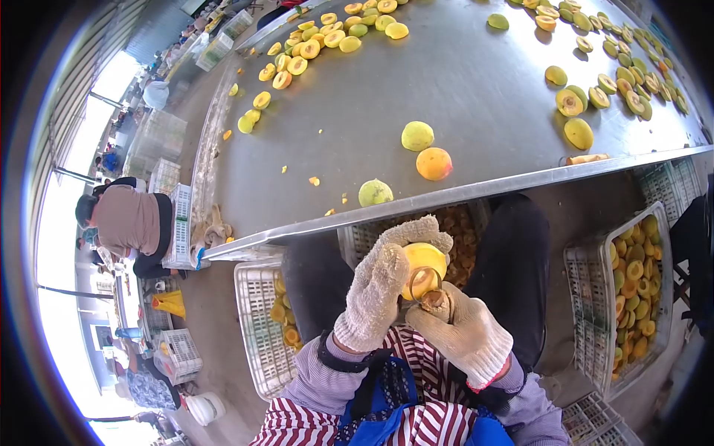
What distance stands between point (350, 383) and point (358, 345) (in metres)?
0.08

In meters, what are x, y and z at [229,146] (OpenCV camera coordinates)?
(-0.493, -0.267, 0.626)

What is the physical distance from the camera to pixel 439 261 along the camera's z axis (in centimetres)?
21.0

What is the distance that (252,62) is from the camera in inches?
28.03

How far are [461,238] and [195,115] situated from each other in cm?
272.7

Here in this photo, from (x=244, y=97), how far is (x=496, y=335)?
988 millimetres

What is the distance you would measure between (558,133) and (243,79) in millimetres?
1091

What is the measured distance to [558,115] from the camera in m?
0.31

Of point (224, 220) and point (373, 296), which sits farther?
point (224, 220)

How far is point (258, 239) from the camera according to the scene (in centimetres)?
42.1

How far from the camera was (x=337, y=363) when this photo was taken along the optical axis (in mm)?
229

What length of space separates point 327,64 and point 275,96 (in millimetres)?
194

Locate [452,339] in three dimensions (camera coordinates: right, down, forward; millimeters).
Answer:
(73, 109, 190)

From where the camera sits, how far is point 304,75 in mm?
553

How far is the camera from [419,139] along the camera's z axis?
0.37 m

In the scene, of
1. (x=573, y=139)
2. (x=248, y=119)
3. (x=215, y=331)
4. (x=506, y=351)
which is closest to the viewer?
(x=506, y=351)

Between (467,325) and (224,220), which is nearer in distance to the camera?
(467,325)

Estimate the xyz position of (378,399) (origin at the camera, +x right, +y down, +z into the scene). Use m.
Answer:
(0.005, 0.247, 0.254)

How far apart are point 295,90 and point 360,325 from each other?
635 mm

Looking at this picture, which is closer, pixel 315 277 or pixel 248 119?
pixel 315 277

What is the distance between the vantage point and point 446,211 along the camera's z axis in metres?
0.72

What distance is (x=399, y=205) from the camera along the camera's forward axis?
33.6cm

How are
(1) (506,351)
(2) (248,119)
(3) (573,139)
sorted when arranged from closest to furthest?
(1) (506,351) < (3) (573,139) < (2) (248,119)
